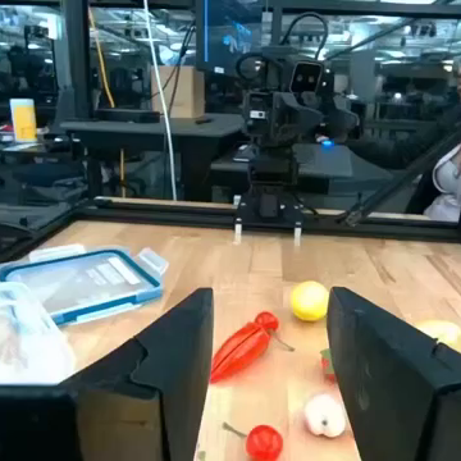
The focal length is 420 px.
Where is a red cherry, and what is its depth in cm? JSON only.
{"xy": [264, 441], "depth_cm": 28.5}
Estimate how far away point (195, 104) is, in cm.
131.4
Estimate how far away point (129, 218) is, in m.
0.796
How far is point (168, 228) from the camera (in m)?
0.767
